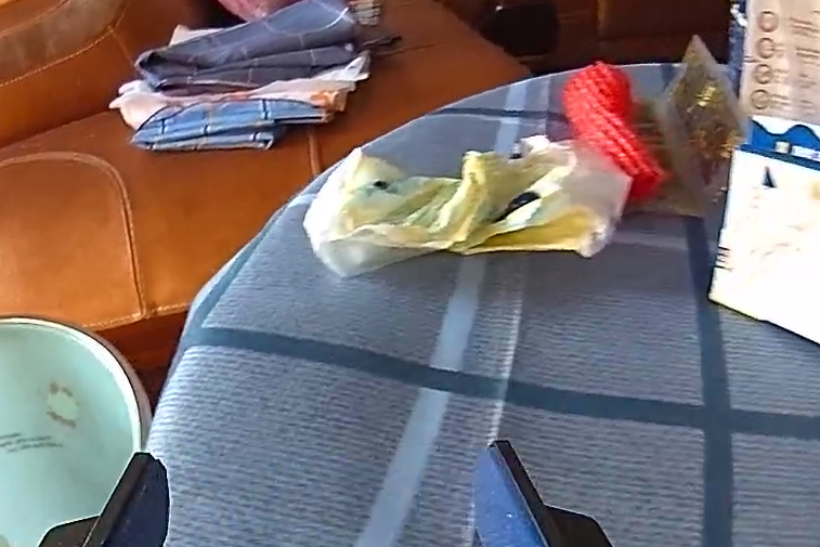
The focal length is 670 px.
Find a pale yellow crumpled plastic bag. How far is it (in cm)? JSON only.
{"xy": [454, 217], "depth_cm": 26.2}
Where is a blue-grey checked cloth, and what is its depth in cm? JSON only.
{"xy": [648, 448], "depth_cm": 20.1}
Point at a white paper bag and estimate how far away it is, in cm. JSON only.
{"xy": [806, 255], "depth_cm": 20.4}
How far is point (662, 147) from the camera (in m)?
0.333
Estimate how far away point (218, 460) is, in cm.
22.0
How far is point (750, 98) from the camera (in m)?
0.282
